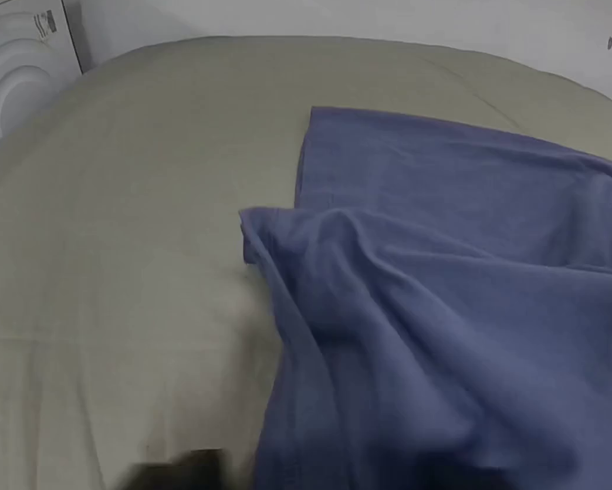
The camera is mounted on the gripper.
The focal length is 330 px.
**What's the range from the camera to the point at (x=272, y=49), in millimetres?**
approximately 580 mm

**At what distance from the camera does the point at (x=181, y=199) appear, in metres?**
approximately 0.216 m

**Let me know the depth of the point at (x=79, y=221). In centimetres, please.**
approximately 21.4 cm

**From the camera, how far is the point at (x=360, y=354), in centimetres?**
approximately 13.9 cm

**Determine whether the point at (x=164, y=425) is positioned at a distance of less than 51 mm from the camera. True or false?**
false

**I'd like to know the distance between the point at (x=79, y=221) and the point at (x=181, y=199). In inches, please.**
approximately 3.3 in

